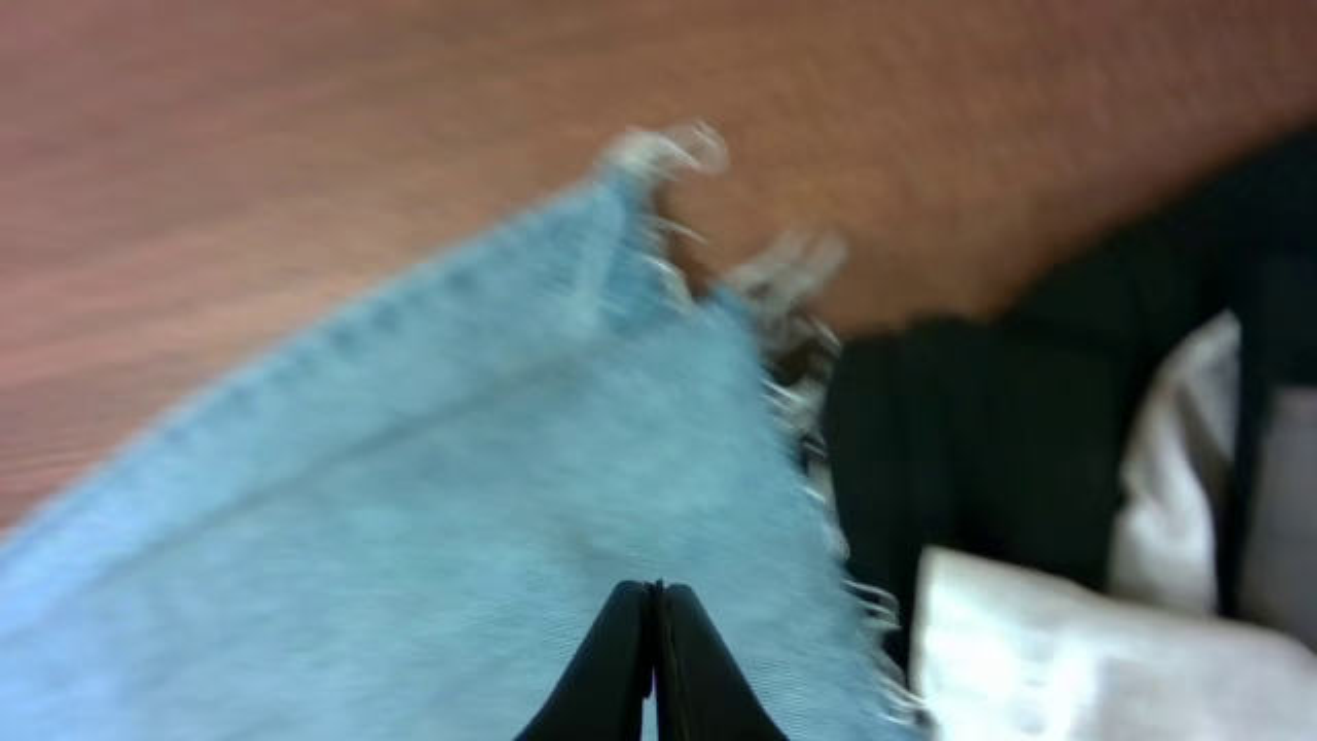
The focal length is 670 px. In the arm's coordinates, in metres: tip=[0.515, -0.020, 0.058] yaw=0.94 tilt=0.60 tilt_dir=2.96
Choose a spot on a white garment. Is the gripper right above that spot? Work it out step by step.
White garment: at (1182, 439)
Where the gripper would land: (730, 545)
Error right in the picture ~ 0.086 m
Error up in the picture ~ 0.025 m
Picture right, in the arm's axes = (cos(yaw), sin(yaw)) = (cos(0.94), sin(0.94)) = (0.590, 0.808)
Picture up, in the arm's axes = (-sin(yaw), cos(yaw)) = (-0.808, 0.590)
Move = error right * picture right + error up * picture up = 0.086 * (0.590, 0.808) + 0.025 * (-0.808, 0.590) = (0.031, 0.084) m
Goal = tip + move = (0.515, -0.020) + (0.031, 0.084) = (0.546, 0.064) m
Length of the move = sqrt(0.031**2 + 0.084**2) = 0.090 m
Lined up (within 0.02 m)? 0.090 >= 0.02, so no
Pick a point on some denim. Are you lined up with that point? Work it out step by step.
Denim: at (326, 569)
Where the gripper would land: (730, 545)
Error right in the picture ~ -0.119 m
Error up in the picture ~ -0.014 m
Picture right, in the arm's axes = (cos(yaw), sin(yaw)) = (cos(0.94), sin(0.94)) = (0.590, 0.808)
Picture up, in the arm's axes = (-sin(yaw), cos(yaw)) = (-0.808, 0.590)
Move = error right * picture right + error up * picture up = -0.119 * (0.590, 0.808) + (-0.014) * (-0.808, 0.590) = (-0.059, -0.104) m
Goal = tip + move = (0.515, -0.020) + (-0.059, -0.104) = (0.456, -0.124) m
Length of the move = sqrt((-0.059)**2 + (-0.104)**2) = 0.120 m
Lined up (within 0.02 m)? 0.120 >= 0.02, so no
